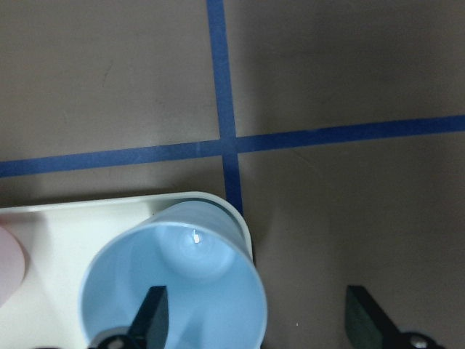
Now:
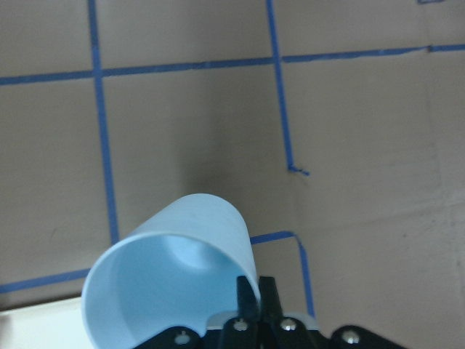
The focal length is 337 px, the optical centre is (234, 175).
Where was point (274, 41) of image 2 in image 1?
out of view
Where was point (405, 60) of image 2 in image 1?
out of view
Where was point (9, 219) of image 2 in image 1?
[24, 40]
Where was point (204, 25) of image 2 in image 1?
out of view
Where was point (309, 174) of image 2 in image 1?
out of view
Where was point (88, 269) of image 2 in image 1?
[170, 148]
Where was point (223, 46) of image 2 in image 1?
out of view
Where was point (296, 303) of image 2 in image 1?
out of view
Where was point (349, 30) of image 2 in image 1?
out of view
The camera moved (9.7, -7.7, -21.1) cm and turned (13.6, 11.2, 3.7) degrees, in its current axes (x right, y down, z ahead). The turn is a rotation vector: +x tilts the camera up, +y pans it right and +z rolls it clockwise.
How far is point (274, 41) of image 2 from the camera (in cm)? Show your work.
Same point in image 1: out of view, so can't triangulate
Estimated depth ≈ 47.7 cm
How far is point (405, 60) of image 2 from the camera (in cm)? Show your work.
Same point in image 1: out of view, so can't triangulate
Estimated depth ≈ 51.7 cm
